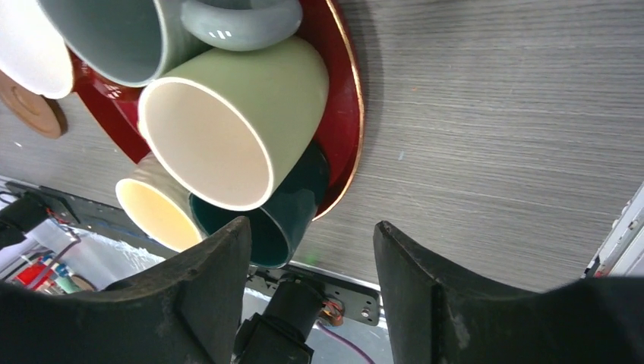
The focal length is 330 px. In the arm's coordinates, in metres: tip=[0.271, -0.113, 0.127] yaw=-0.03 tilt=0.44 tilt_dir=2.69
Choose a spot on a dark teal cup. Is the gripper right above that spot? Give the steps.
Dark teal cup: at (280, 220)
Where the gripper would land: (378, 112)
Error right in the picture ≈ -0.038 m
Error up in the picture ≈ -0.047 m
Picture right, in the arm's axes = (cos(yaw), sin(yaw)) = (cos(-0.03), sin(-0.03)) = (1.000, -0.030)
Picture up, in the arm's axes = (-sin(yaw), cos(yaw)) = (0.030, 1.000)
Move = error right × picture right + error up × picture up = -0.038 × (1.000, -0.030) + (-0.047) × (0.030, 1.000) = (-0.039, -0.046) m
Target = tip + move = (0.271, -0.113) + (-0.039, -0.046) = (0.232, -0.159) m
Length of the move = √((-0.039)² + (-0.046)²) = 0.060 m
Lined up (within 0.02 m)? 0.060 ≥ 0.02, so no
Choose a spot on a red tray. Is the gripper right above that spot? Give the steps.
Red tray: at (323, 30)
Where the gripper would land: (378, 112)
Error right in the picture ≈ -0.040 m
Error up in the picture ≈ 0.053 m
Picture right, in the arm's axes = (cos(yaw), sin(yaw)) = (cos(-0.03), sin(-0.03)) = (1.000, -0.030)
Picture up, in the arm's axes = (-sin(yaw), cos(yaw)) = (0.030, 1.000)
Move = error right × picture right + error up × picture up = -0.040 × (1.000, -0.030) + 0.053 × (0.030, 1.000) = (-0.038, 0.054) m
Target = tip + move = (0.271, -0.113) + (-0.038, 0.054) = (0.233, -0.059) m
Length of the move = √((-0.038)² + 0.054²) = 0.066 m
Lined up (within 0.02 m)? 0.066 ≥ 0.02, so no
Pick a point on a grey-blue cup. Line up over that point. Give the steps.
Grey-blue cup: at (135, 37)
Where the gripper would land: (378, 112)
Error right in the picture ≈ -0.155 m
Error up in the picture ≈ 0.046 m
Picture right, in the arm's axes = (cos(yaw), sin(yaw)) = (cos(-0.03), sin(-0.03)) = (1.000, -0.030)
Picture up, in the arm's axes = (-sin(yaw), cos(yaw)) = (0.030, 1.000)
Move = error right × picture right + error up × picture up = -0.155 × (1.000, -0.030) + 0.046 × (0.030, 1.000) = (-0.154, 0.051) m
Target = tip + move = (0.271, -0.113) + (-0.154, 0.051) = (0.117, -0.062) m
Length of the move = √((-0.154)² + 0.051²) = 0.162 m
Already lined up (within 0.02 m)? 0.162 ≥ 0.02, so no
